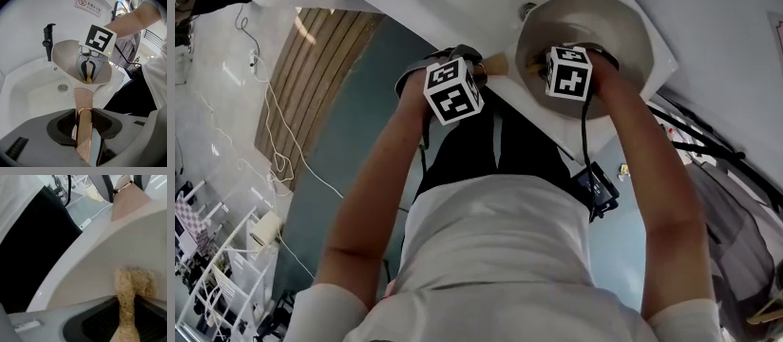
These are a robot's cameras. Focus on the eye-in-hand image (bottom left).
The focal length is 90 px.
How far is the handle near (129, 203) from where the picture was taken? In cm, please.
About 8.7 centimetres.
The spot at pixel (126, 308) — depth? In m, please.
About 0.096 metres from the camera.
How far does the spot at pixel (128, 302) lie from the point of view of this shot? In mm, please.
That's 97 millimetres.
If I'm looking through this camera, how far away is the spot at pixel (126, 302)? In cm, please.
Its depth is about 9.8 centimetres.
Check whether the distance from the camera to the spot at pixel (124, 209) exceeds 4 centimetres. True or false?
true
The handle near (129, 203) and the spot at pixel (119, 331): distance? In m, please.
About 0.155 metres, straight-line.
